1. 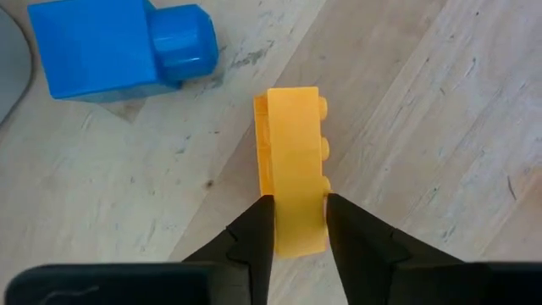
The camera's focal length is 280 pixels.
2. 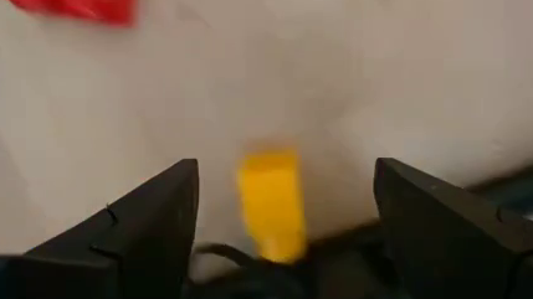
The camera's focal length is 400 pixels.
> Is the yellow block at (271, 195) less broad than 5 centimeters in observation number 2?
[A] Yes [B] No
A
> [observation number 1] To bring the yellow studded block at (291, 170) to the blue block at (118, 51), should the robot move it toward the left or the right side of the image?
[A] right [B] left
B
